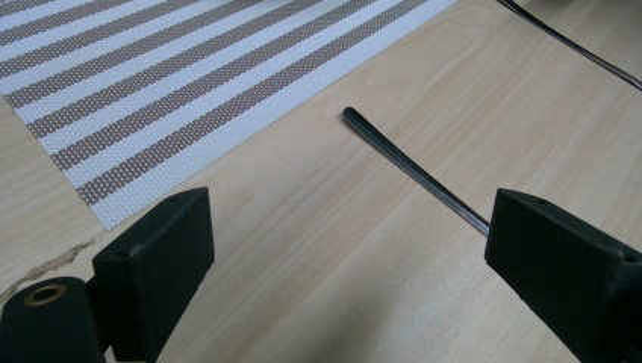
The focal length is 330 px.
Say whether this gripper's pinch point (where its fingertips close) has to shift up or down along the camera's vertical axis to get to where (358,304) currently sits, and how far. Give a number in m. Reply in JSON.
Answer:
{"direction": "down", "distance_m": 0.043}

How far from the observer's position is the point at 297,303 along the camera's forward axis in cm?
13.2

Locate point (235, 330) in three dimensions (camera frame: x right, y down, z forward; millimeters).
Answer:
(-33, 56, 124)

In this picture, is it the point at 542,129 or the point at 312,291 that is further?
the point at 542,129

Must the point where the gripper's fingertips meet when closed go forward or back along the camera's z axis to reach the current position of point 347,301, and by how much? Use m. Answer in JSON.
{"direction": "forward", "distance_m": 0.022}

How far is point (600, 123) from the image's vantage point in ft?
0.692

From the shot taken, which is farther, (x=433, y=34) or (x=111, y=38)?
(x=433, y=34)

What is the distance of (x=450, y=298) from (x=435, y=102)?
0.115 metres

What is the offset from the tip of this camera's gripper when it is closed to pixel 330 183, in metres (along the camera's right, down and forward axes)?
(-0.005, -0.007, 0.048)

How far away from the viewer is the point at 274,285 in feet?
0.441

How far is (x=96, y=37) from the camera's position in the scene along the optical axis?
0.613 feet

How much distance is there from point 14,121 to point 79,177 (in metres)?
0.046

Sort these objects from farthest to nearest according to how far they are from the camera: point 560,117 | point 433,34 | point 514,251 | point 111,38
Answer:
1. point 433,34
2. point 560,117
3. point 111,38
4. point 514,251

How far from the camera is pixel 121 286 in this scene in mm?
60

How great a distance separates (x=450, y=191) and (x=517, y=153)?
0.178ft

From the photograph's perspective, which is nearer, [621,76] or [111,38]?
[111,38]

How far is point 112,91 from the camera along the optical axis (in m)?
0.170

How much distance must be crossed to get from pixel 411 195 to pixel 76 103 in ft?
0.570

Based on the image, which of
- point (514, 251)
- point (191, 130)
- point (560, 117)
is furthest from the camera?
point (560, 117)

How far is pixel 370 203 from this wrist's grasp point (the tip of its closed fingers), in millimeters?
48

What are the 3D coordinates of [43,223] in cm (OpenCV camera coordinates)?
(-11.4, 1.7, 13.3)

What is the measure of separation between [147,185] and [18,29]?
12.9 cm

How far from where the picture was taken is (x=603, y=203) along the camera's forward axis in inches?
7.05

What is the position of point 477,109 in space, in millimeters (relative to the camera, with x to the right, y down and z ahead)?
(96, -44, 201)

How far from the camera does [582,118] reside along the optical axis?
0.691 feet

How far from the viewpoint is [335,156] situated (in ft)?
0.557

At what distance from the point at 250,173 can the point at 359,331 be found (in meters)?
0.085
